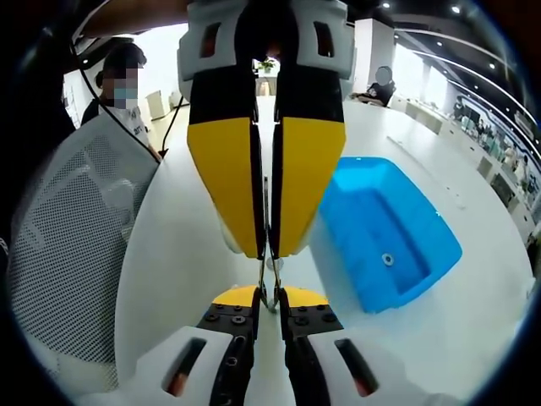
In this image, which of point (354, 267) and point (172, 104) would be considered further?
point (172, 104)

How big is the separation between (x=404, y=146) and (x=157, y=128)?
3565 millimetres

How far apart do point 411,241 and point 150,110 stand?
14.449 ft

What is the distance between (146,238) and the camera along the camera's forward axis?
17.5cm

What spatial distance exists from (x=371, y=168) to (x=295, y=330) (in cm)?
21.7

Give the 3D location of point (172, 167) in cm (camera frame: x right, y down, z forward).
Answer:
(-17.8, -7.2, 28.1)

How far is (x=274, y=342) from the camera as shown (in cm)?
11.1

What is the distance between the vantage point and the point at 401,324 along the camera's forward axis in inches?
4.21

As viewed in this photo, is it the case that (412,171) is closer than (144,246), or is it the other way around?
(144,246)

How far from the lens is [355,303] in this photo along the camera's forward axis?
0.130m

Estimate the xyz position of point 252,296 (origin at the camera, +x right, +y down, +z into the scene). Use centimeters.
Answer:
(-1.1, 4.9, 8.9)

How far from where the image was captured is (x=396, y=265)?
5.90 inches

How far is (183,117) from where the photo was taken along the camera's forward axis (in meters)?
2.857

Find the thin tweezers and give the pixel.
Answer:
(277, 281)

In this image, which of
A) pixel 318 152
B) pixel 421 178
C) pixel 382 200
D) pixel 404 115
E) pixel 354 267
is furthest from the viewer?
pixel 404 115

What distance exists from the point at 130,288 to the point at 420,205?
336 mm

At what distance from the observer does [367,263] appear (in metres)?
0.119

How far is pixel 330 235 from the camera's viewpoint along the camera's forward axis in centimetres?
18.3
